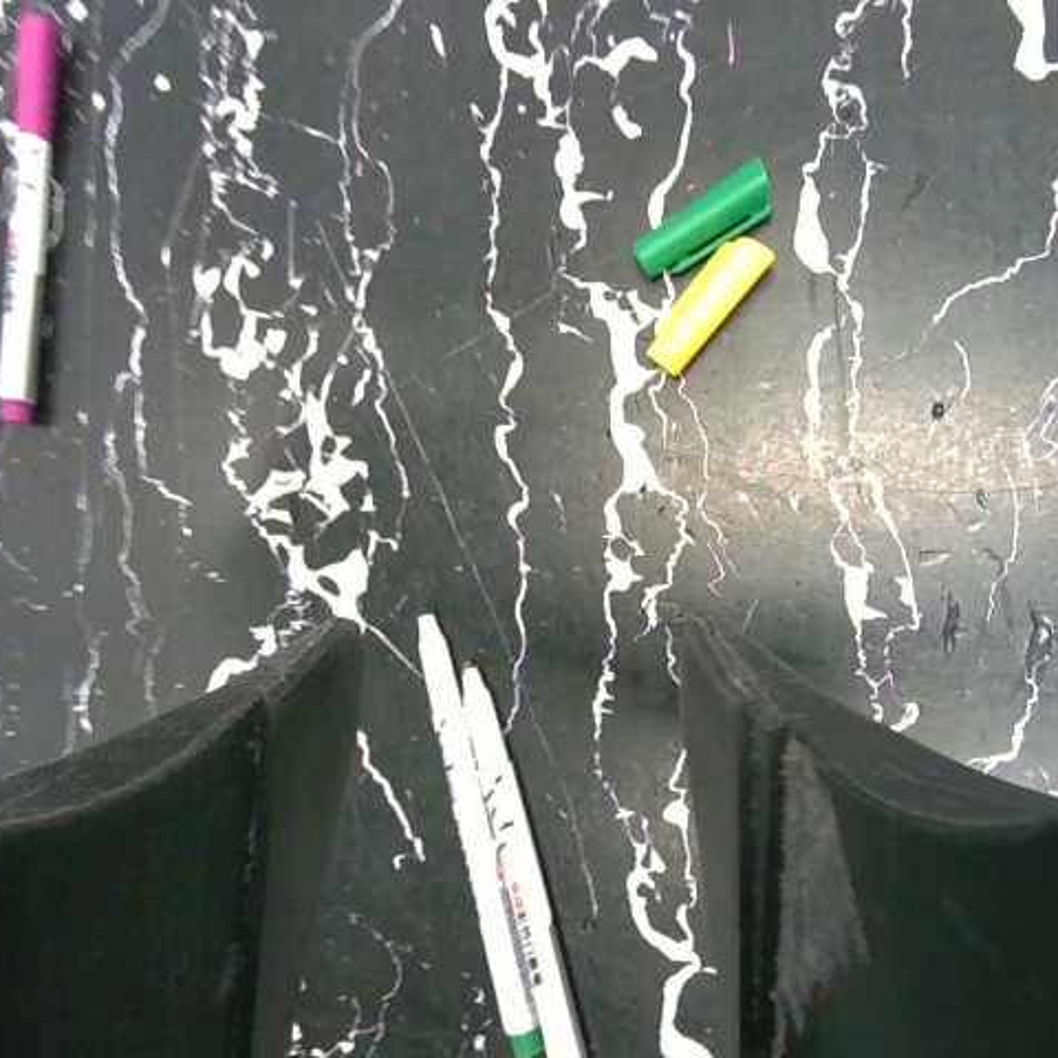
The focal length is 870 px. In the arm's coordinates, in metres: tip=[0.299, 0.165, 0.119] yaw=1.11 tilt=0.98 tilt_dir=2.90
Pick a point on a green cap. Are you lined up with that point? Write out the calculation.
Green cap: at (735, 208)
Where the gripper would land if lowered vertically: (641, 618)
Error right in the image: about 0.029 m
Error up in the image: about 0.112 m
Image right, in the arm's axes = (cos(yaw), sin(yaw)) = (cos(1.11), sin(1.11)) = (0.445, 0.896)
Image up, in the arm's axes = (-sin(yaw), cos(yaw)) = (-0.896, 0.445)
Move = error right * image right + error up * image up = 0.029 * (0.445, 0.896) + 0.112 * (-0.896, 0.445) = (-0.087, 0.076) m
New position = tip + move = (0.299, 0.165) + (-0.087, 0.076) = (0.212, 0.241) m
Length of the move = sqrt((-0.087)^2 + 0.076^2) = 0.116 m
Lined up (within 0.02 m)? 0.116 >= 0.02, so no
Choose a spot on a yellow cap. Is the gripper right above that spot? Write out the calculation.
Yellow cap: at (739, 263)
Where the gripper would land if lowered vertically: (641, 618)
Error right in the image: about 0.030 m
Error up in the image: about 0.097 m
Image right, in the arm's axes = (cos(yaw), sin(yaw)) = (cos(1.11), sin(1.11)) = (0.445, 0.896)
Image up, in the arm's axes = (-sin(yaw), cos(yaw)) = (-0.896, 0.445)
Move = error right * image right + error up * image up = 0.030 * (0.445, 0.896) + 0.097 * (-0.896, 0.445) = (-0.074, 0.070) m
New position = tip + move = (0.299, 0.165) + (-0.074, 0.070) = (0.225, 0.235) m
Length of the move = sqrt((-0.074)^2 + 0.070^2) = 0.102 m
Lined up (within 0.02 m)? 0.102 >= 0.02, so no
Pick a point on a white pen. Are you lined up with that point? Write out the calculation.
White pen: at (530, 902)
Where the gripper would land if lowered vertically: (641, 618)
Error right in the image: about -0.031 m
Error up in the image: about -0.079 m
Image right, in the arm's axes = (cos(yaw), sin(yaw)) = (cos(1.11), sin(1.11)) = (0.445, 0.896)
Image up, in the arm's axes = (-sin(yaw), cos(yaw)) = (-0.896, 0.445)
Move = error right * image right + error up * image up = -0.031 * (0.445, 0.896) + (-0.079) * (-0.896, 0.445) = (0.057, -0.063) m
New position = tip + move = (0.299, 0.165) + (0.057, -0.063) = (0.356, 0.102) m
Length of the move = sqrt(0.057^2 + (-0.063)^2) = 0.085 m
Lined up (within 0.02 m)? 0.085 >= 0.02, so no
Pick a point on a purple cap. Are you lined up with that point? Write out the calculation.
Purple cap: at (40, 38)
Where the gripper would land if lowered vertically: (641, 618)
Error right in the image: about -0.205 m
Error up in the image: about 0.200 m
Image right, in the arm's axes = (cos(yaw), sin(yaw)) = (cos(1.11), sin(1.11)) = (0.445, 0.896)
Image up, in the arm's axes = (-sin(yaw), cos(yaw)) = (-0.896, 0.445)
Move = error right * image right + error up * image up = -0.205 * (0.445, 0.896) + 0.200 * (-0.896, 0.445) = (-0.270, -0.095) m
New position = tip + move = (0.299, 0.165) + (-0.270, -0.095) = (0.029, 0.070) m
Length of the move = sqrt((-0.270)^2 + (-0.095)^2) = 0.286 m
Lined up (within 0.02 m)? 0.286 >= 0.02, so no
